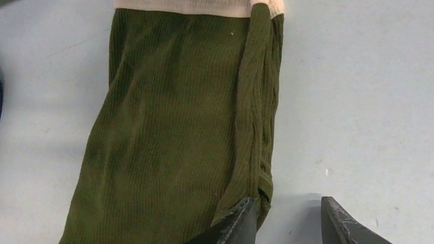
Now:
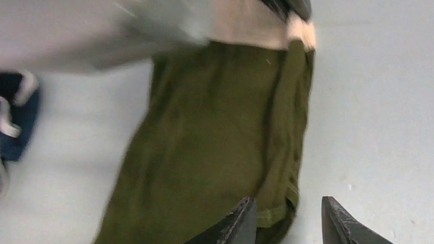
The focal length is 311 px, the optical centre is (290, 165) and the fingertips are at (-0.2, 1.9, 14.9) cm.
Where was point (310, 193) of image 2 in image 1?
[283, 179]
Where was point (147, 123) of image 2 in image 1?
[108, 110]
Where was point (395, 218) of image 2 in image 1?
[377, 205]
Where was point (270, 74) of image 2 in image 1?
[234, 47]
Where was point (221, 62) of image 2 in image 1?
[179, 36]
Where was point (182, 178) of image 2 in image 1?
[147, 169]
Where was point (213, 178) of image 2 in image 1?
[179, 168]
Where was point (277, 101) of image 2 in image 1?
[243, 78]
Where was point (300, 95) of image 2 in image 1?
[268, 69]
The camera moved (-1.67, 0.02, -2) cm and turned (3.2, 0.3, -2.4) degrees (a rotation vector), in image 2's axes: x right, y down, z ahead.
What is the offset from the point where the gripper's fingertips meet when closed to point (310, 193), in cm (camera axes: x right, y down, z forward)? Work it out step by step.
In image 1: (283, 179)
Lens distortion: small
With the camera's turn undone = (283, 179) rotated by (-3.2, -0.3, 2.4) degrees = (280, 196)
Shift in x = 280 - 310 = -30 px
Pixels from centre = 280 - 290 = -10 px
Depth = (focal length × move right - pixels from centre × move ahead) / shift = (311 × (-1.67) - (-10) × (-2)) / (-30) = (-519.37 - 20) / (-30) = -539.37 / (-30) = 18.0 cm
Right of the camera = (x - centre x) × depth / focal length = (310 - 290) × 18.0 / 311 = 1.2 cm
Down from the camera = (y - centre y) × depth / focal length = (193 - 165) × 18.0 / 311 = 1.6 cm
From the fingertips = (right, down, depth) - fingertips = (1.2, 1.6, 18.0) - (-0.2, 1.9, 14.9) = (1.4, -0.3, 3.1) cm
Would the fingertips close on that exact spot? no
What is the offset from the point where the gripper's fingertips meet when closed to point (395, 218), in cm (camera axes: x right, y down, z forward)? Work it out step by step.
In image 1: (377, 205)
Lens distortion: small
With the camera's turn undone = (377, 205) rotated by (-3.2, -0.3, 2.4) degrees = (374, 226)
Shift in x = 374 - 395 = -21 px
Pixels from centre = 374 - 290 = 84 px
Depth = (focal length × move right - pixels from centre × move ahead) / shift = (311 × (-1.67) - 84 × (-2)) / (-21) = (-519.37 - (-168)) / (-21) = -351.37 / (-21) = 16.7 cm
Right of the camera = (x - centre x) × depth / focal length = (395 - 290) × 16.7 / 311 = 5.6 cm
Down from the camera = (y - centre y) × depth / focal length = (218 - 165) × 16.7 / 311 = 2.8 cm
From the fingertips = (right, down, depth) - fingertips = (5.6, 2.8, 16.7) - (-0.2, 1.9, 14.9) = (5.8, 0.9, 1.8) cm
Would the fingertips close on that exact spot? no
